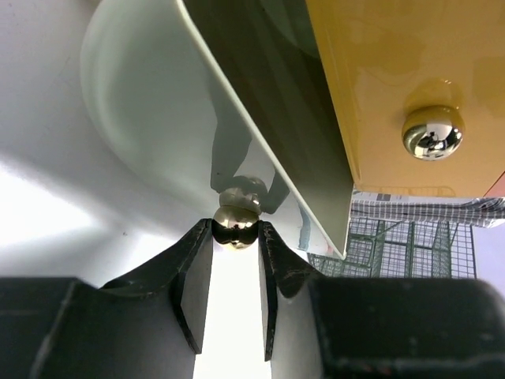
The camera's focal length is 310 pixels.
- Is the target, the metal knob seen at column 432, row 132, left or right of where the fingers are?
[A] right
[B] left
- A
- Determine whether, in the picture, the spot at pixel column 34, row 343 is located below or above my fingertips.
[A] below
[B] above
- A
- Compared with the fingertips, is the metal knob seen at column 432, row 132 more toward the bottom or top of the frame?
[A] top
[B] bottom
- A
